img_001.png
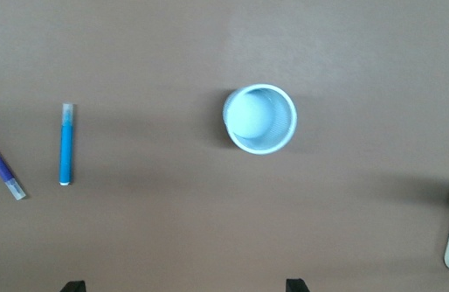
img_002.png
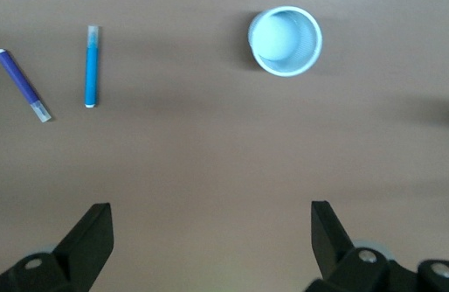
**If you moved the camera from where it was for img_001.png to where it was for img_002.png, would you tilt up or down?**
down

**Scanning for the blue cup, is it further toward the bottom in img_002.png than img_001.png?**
no

